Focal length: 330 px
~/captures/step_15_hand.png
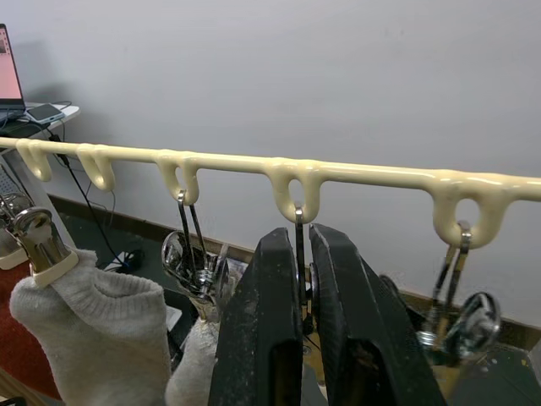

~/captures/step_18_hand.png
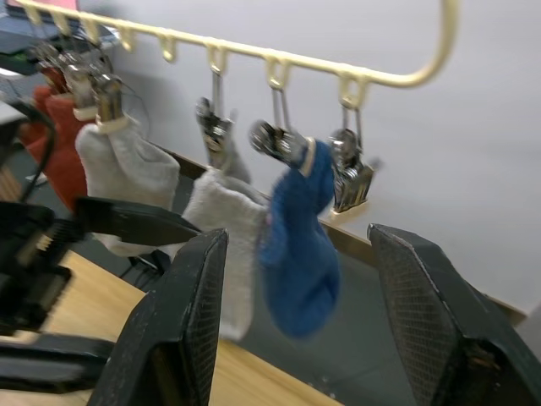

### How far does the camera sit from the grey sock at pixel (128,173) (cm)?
roughly 26.8 centimeters

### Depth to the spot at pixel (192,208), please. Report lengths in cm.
roughly 26.5 centimeters

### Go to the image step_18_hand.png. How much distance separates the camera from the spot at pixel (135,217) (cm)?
roughly 19.6 centimeters

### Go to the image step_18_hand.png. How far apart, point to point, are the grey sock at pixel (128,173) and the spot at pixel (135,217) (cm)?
roughly 8.7 centimeters

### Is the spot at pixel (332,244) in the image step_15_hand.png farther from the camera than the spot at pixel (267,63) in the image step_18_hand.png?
nope

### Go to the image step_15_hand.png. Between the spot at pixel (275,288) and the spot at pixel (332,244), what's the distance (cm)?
roughly 2.3 centimeters

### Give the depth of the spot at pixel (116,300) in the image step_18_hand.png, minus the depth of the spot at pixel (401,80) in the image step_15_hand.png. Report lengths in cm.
-30.4 centimeters

